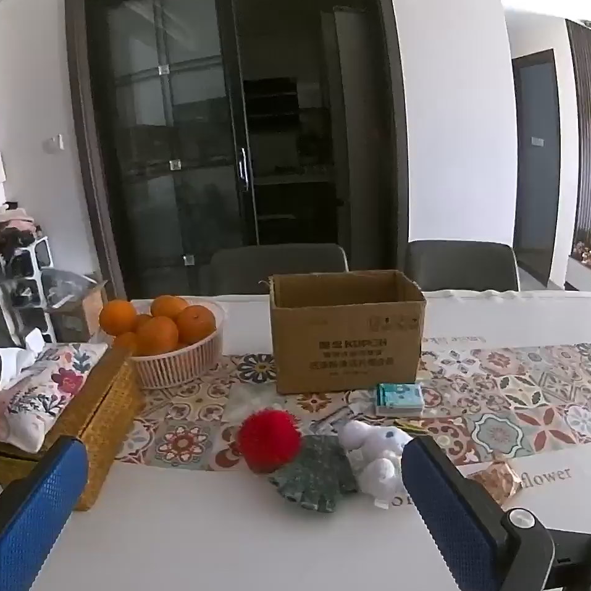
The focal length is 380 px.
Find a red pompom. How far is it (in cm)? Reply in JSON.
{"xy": [267, 436], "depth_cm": 43.0}
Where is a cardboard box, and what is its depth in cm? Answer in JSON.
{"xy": [343, 330], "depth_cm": 53.2}
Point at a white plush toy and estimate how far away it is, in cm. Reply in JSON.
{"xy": [373, 450], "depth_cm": 40.0}
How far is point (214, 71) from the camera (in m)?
1.473
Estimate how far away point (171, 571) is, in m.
0.338
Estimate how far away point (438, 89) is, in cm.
126.4
